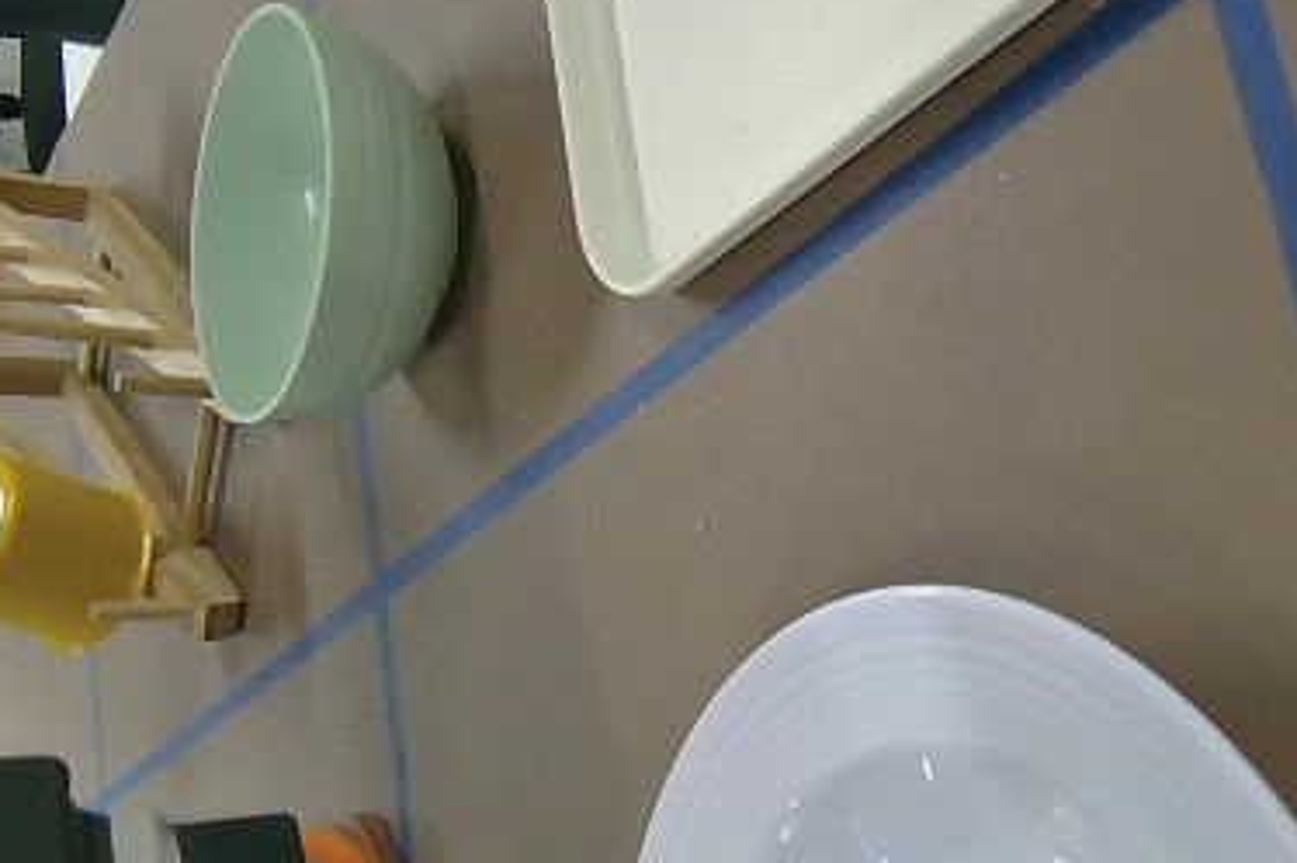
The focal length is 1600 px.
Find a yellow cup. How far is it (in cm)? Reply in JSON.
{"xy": [15, 545], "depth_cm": 59.5}
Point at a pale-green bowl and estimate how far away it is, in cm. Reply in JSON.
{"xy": [369, 244], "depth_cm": 44.2}
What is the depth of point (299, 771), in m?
0.557
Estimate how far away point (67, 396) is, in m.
0.699
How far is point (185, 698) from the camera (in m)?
0.658
